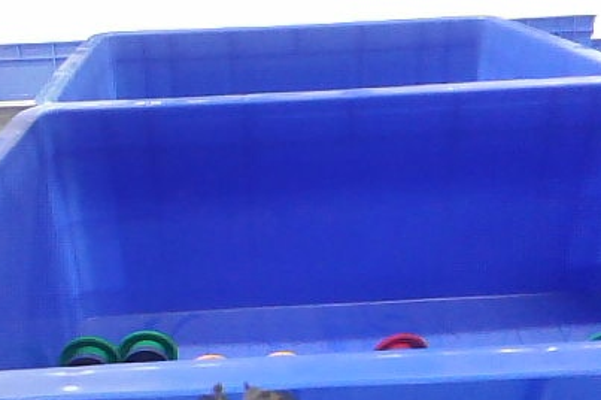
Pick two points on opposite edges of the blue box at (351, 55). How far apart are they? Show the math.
Real size: about 43.6 cm
Edges: (60, 68), (580, 46)
Apparent size = sqrt((580 - 60)^2 + (68 - 46)^2) = 520 px
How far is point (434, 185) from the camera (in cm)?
51.1
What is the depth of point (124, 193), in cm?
50.5
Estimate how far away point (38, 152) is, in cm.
46.2
